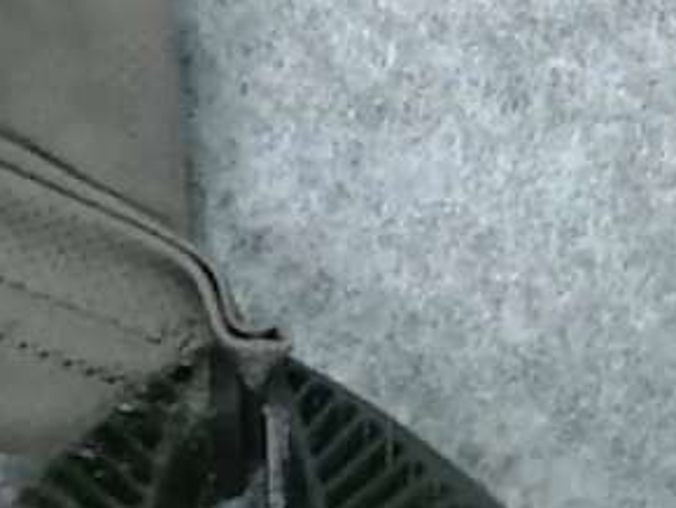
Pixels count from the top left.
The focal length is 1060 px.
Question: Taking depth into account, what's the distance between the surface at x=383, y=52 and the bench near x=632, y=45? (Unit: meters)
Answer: 0.043 meters

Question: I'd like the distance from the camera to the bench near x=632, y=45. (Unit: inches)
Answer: 7.2 inches

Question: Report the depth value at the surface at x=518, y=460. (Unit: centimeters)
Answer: 17.5 centimeters

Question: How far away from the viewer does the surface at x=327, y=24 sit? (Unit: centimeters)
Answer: 17.8 centimeters

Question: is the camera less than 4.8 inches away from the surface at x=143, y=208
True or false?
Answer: false

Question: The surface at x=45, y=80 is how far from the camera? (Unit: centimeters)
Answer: 15.6 centimeters

